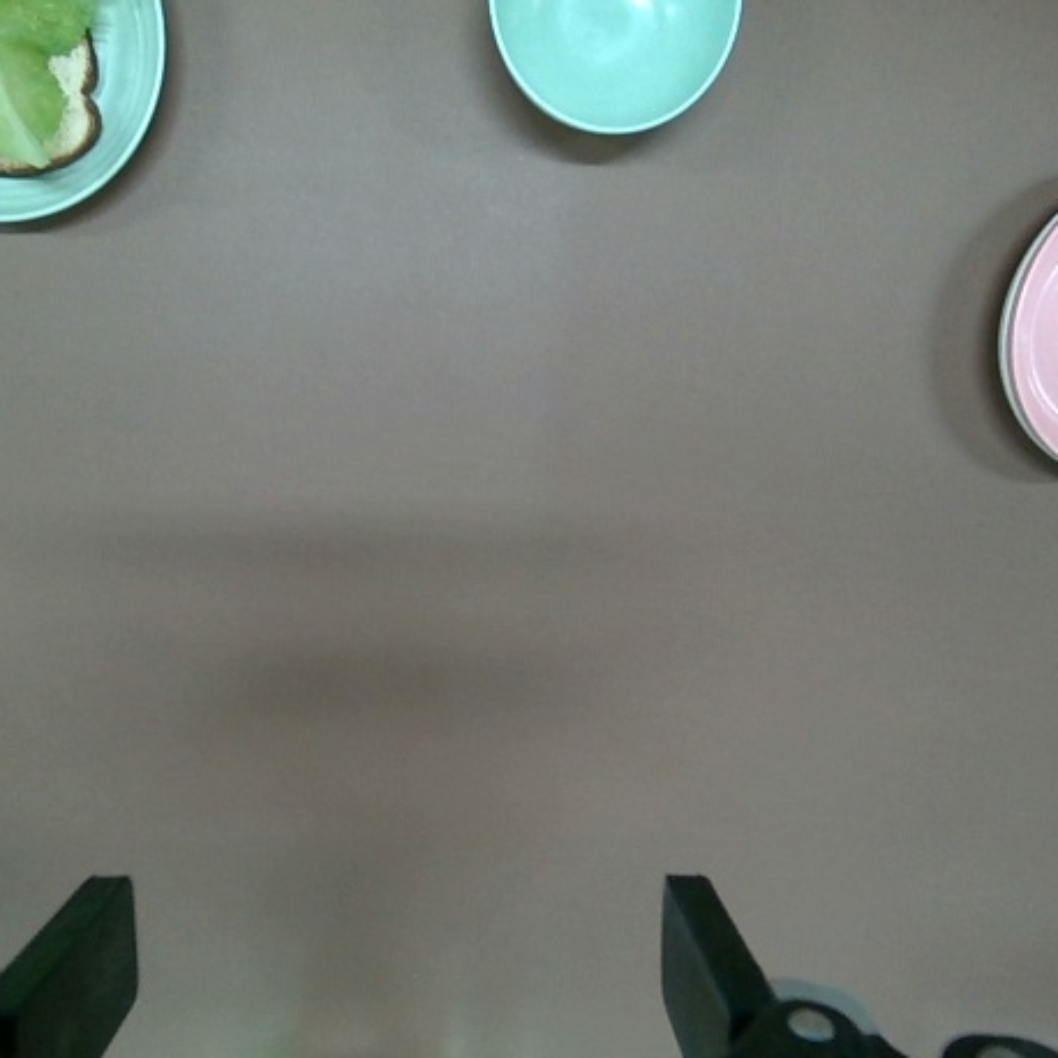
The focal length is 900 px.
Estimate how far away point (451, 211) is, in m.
0.535
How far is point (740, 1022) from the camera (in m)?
0.112
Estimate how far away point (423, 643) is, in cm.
59.8
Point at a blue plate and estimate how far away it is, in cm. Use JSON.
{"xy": [613, 63], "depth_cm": 50.6}
